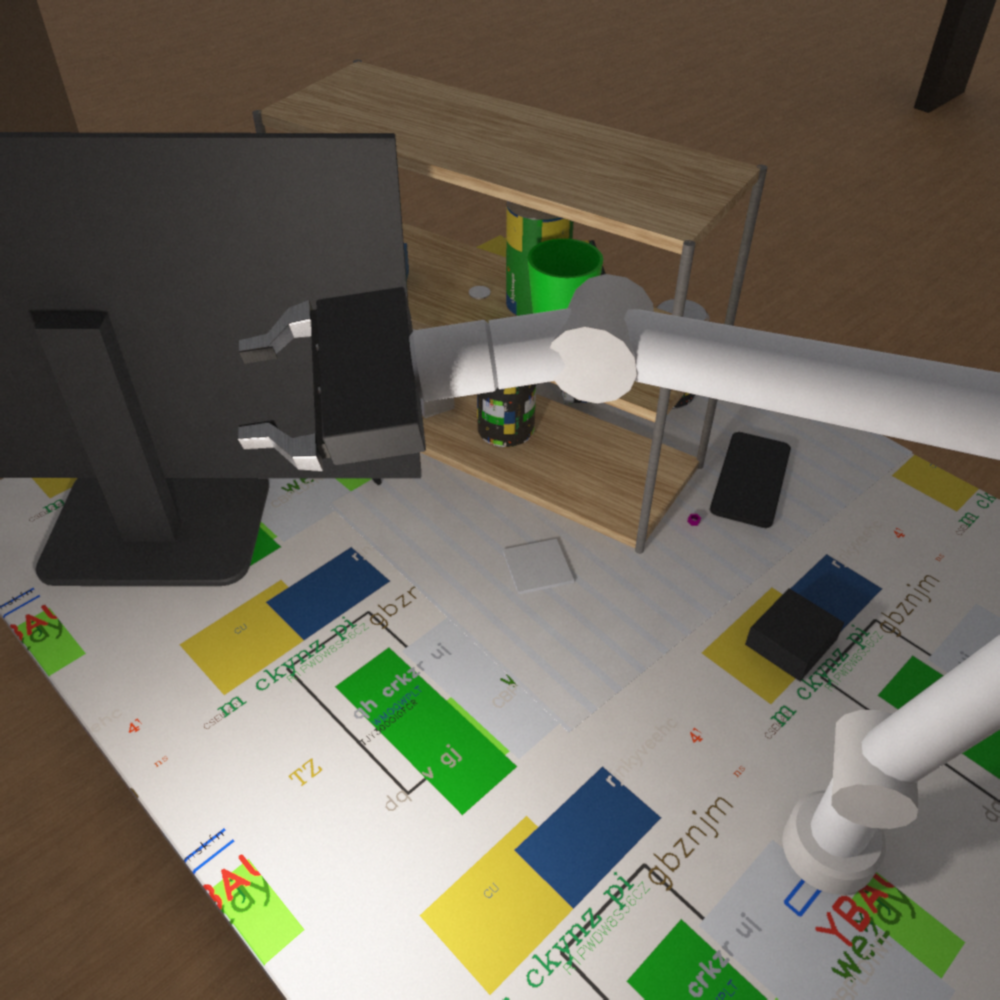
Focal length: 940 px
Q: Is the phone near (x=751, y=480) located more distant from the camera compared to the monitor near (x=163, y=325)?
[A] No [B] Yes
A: B
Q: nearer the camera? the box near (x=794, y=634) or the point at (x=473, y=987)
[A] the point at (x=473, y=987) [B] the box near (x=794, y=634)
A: A
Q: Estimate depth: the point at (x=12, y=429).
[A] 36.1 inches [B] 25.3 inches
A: A
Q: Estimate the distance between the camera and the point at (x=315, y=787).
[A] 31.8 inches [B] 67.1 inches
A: A
